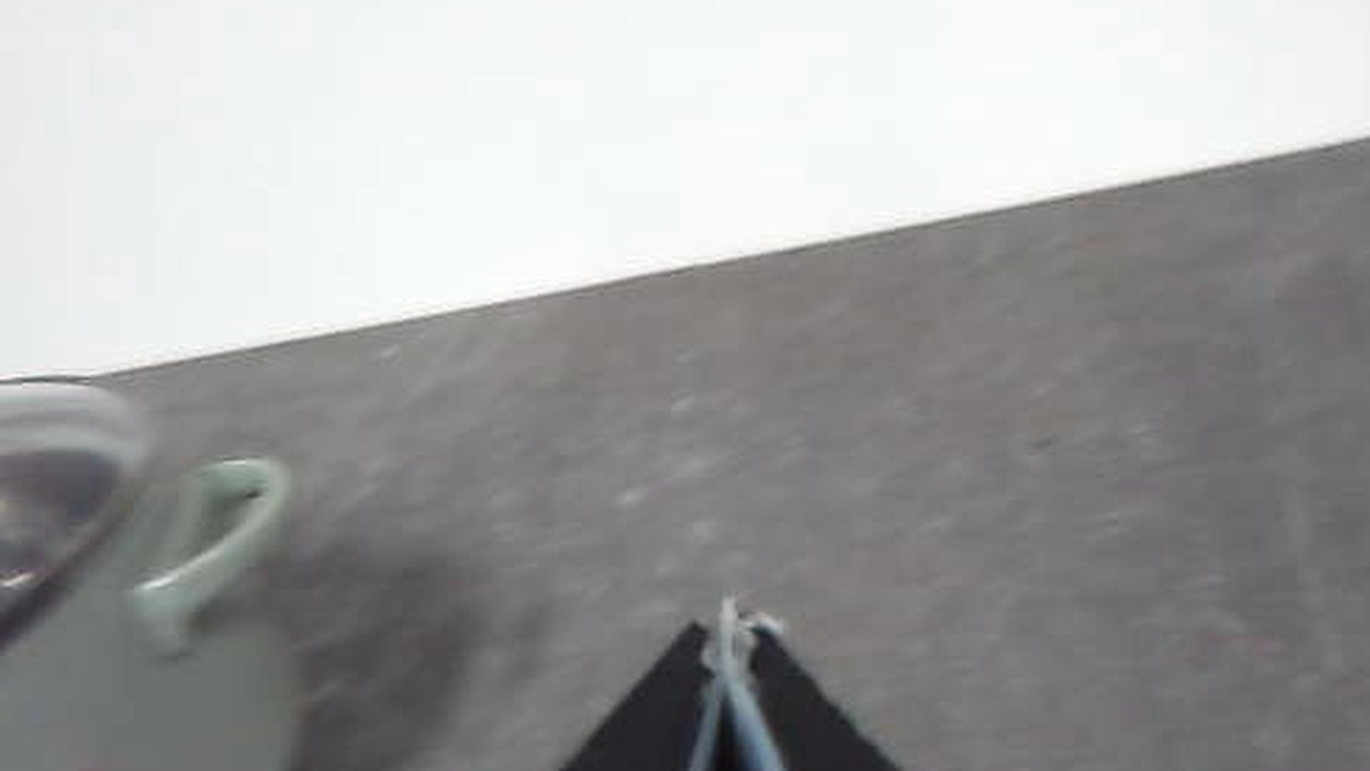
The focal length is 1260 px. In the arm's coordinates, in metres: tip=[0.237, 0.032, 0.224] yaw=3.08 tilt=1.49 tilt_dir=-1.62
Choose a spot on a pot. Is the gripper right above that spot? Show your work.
Pot: pixel (54, 733)
Spot straight below the gripper: below the picture
Gap right in the picture ≈ -0.203 m
Gap up in the picture ≈ 0.152 m
Picture right, in the arm's axes = (cos(yaw), sin(yaw)) = (cos(3.08), sin(3.08)) = (-0.998, 0.062)
Picture up, in the arm's axes = (-sin(yaw), cos(yaw)) = (-0.062, -0.998)
Move = gap right · picture right + gap up · picture up = -0.203 · (-0.998, 0.062) + 0.152 · (-0.062, -0.998) = (0.193, -0.164) m
New position = tip + move = (0.237, 0.032) + (0.193, -0.164) = (0.430, -0.132) m
Distance to move = √(0.193² + (-0.164)²) = 0.253 m
Lined up (within 0.02 m)? 0.253 ≥ 0.02, so no
